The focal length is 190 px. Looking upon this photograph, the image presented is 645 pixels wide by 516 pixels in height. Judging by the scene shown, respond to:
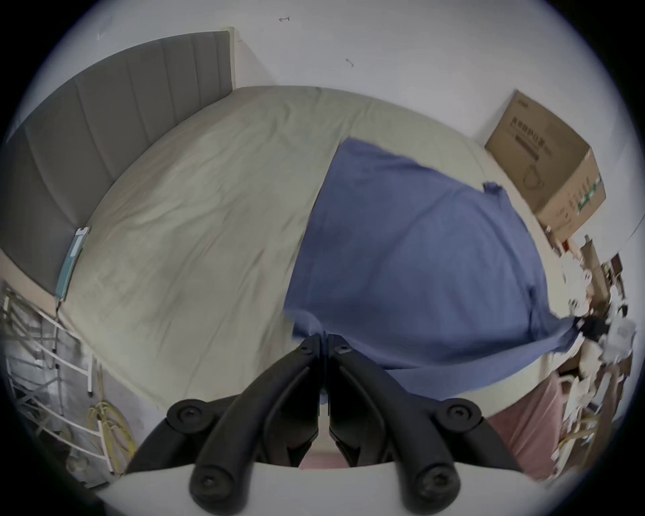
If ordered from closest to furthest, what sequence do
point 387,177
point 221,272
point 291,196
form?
point 221,272 → point 291,196 → point 387,177

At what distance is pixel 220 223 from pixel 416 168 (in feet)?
1.335

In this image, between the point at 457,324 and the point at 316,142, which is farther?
the point at 316,142

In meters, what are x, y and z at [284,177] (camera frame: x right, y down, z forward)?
(-0.063, -0.133, 0.289)

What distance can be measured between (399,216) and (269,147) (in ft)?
0.920

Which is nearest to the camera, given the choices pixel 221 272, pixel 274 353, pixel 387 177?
pixel 274 353

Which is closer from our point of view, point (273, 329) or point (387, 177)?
point (273, 329)

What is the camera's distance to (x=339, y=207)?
0.269 m

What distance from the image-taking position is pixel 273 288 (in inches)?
7.85

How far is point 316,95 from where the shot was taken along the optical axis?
1.931ft

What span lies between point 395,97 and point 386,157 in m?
0.721

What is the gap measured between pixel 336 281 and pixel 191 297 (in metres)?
0.167

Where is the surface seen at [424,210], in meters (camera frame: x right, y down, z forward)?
(0.179, -0.085, 0.298)

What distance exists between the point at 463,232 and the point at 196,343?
0.437 meters

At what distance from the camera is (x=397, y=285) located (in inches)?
8.70

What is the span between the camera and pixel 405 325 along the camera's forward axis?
19.7 centimetres

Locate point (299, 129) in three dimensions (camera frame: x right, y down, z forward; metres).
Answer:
(-0.056, -0.308, 0.386)

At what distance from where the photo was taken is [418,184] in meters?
0.335

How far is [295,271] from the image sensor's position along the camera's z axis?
0.698ft

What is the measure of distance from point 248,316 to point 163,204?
0.823 ft

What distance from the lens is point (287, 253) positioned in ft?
0.730

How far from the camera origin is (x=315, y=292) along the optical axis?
0.204 m

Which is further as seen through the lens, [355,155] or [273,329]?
[355,155]
